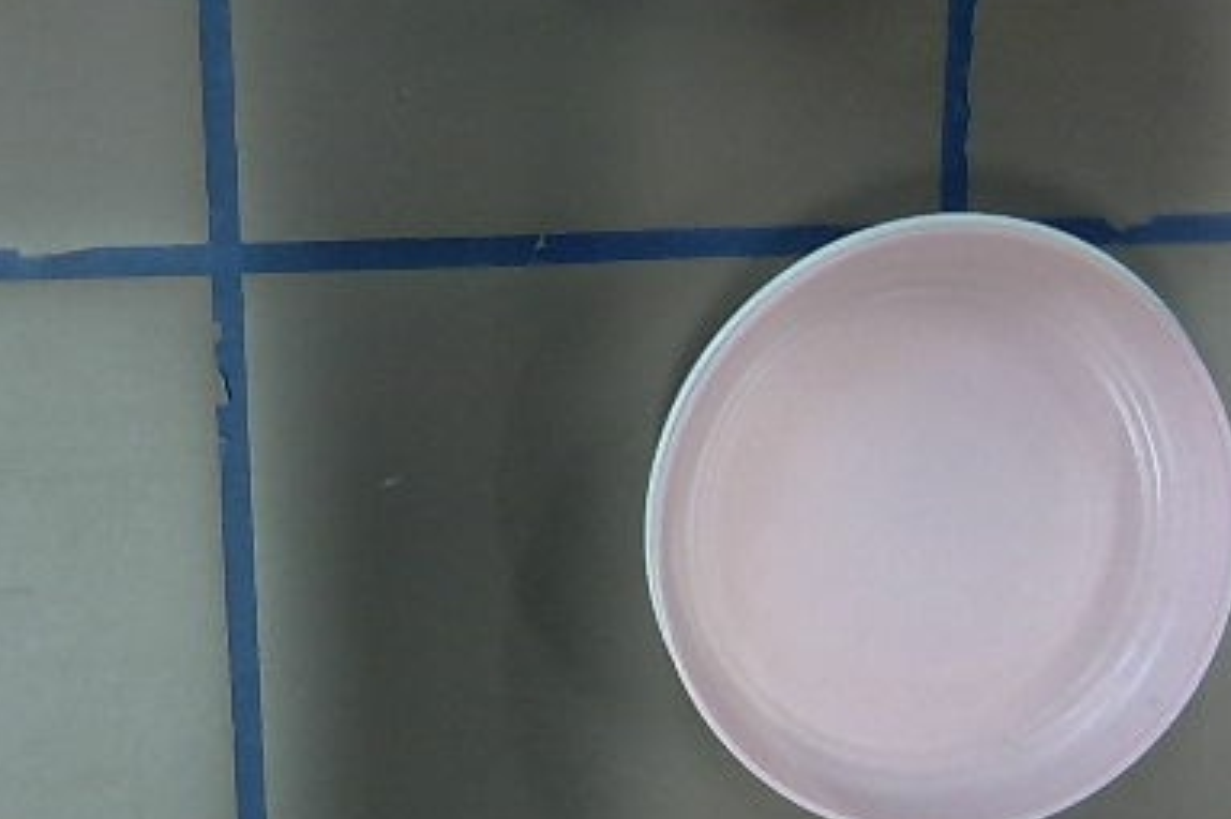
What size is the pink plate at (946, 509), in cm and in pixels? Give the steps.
True span ≈ 20.8 cm
Edge pixels: (811, 258), (1081, 798)
Span in the image = √((1081 − 811)² + (798 − 258)²) = 604 px
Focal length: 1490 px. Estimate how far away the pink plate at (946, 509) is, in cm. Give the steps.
Distance from the camera = focal length × true span / span in the image = 1490 × 20.8 / 604 = 51.3 cm
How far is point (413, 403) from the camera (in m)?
0.492
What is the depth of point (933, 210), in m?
0.500
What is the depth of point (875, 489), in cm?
50.7
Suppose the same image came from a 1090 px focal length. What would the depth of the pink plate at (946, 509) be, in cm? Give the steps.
Distance from the camera = focal length × true span / span in the image = 1090 × 20.8 / 604 = 37.5 cm
